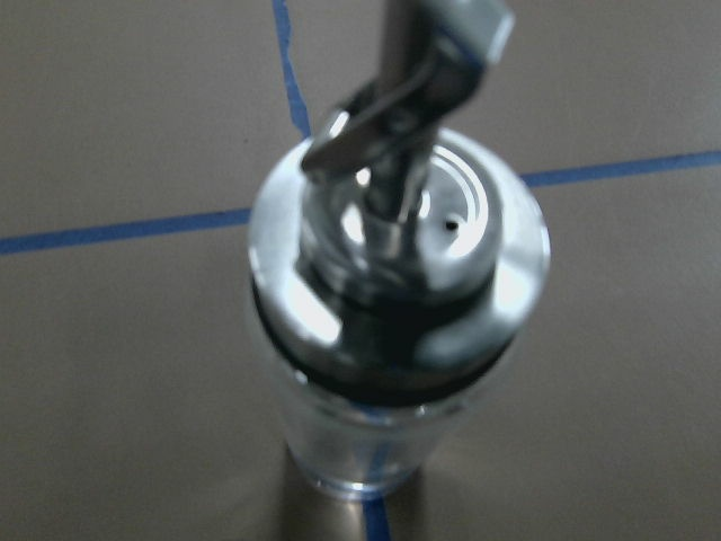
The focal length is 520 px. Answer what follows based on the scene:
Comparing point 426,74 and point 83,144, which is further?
point 83,144

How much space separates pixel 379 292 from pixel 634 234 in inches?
9.98

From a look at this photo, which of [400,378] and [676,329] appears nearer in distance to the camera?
[400,378]

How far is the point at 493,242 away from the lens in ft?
0.332

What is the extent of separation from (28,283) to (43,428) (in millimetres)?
74

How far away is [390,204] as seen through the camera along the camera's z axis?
94 millimetres

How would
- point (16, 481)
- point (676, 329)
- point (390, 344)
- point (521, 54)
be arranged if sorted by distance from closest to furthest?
1. point (390, 344)
2. point (16, 481)
3. point (676, 329)
4. point (521, 54)

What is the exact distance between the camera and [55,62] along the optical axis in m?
0.323

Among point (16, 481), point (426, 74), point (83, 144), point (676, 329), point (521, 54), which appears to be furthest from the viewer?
point (521, 54)

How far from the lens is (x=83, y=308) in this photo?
0.251 meters

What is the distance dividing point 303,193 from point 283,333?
2.8cm

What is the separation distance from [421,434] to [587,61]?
0.333 metres

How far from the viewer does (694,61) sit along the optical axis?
0.370 meters

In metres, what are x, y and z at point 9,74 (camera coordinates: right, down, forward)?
(-0.214, -0.118, 0.315)

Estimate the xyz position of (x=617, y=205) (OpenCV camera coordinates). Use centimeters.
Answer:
(15.0, -3.7, 30.5)

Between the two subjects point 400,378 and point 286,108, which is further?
point 286,108

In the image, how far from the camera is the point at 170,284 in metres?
0.260

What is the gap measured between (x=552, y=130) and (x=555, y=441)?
0.629 feet

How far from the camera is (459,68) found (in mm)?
68

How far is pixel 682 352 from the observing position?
0.265 metres

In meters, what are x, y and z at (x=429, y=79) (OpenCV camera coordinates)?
(0.009, -0.026, 0.071)

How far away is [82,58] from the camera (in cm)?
32.6

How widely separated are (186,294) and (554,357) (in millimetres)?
185
